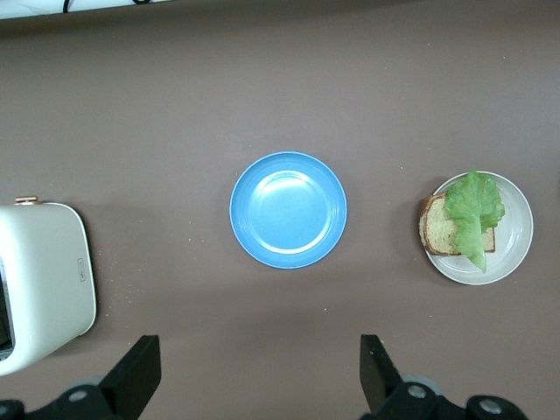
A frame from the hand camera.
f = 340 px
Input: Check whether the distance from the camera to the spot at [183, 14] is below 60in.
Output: yes
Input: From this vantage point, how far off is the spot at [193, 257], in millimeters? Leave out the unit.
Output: 599
